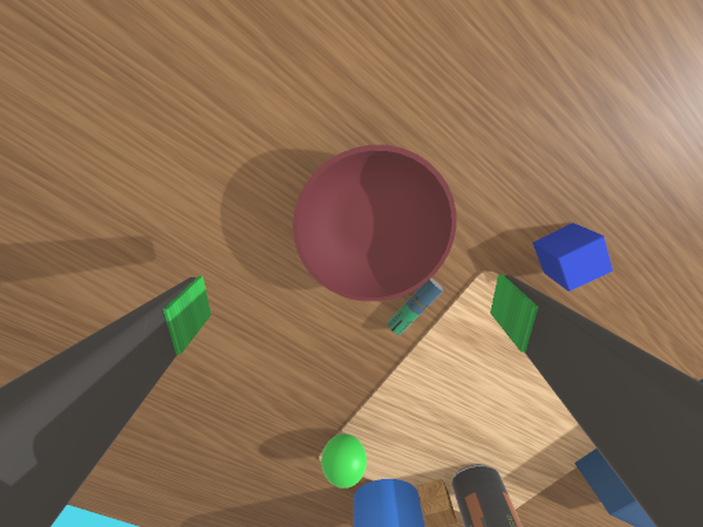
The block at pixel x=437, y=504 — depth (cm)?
31.5

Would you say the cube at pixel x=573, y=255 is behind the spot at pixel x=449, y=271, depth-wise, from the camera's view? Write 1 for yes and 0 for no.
0

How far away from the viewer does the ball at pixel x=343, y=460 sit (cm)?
26.4

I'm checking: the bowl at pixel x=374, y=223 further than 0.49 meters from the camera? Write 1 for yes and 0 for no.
0

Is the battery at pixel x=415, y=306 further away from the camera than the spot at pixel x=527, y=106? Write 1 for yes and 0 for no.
1

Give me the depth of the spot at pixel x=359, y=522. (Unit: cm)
31.1

